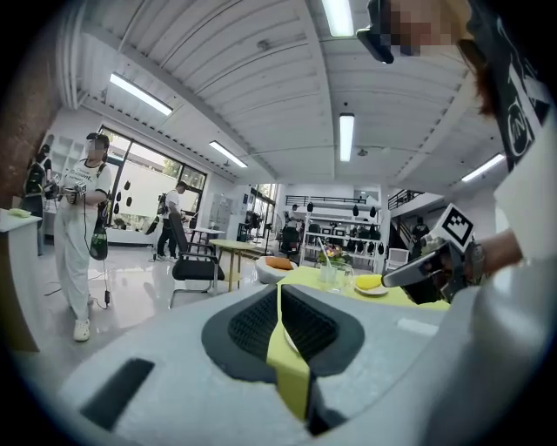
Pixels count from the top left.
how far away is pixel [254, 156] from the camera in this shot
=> 330 cm
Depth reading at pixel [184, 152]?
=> 310 cm
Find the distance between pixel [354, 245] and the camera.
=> 324 cm
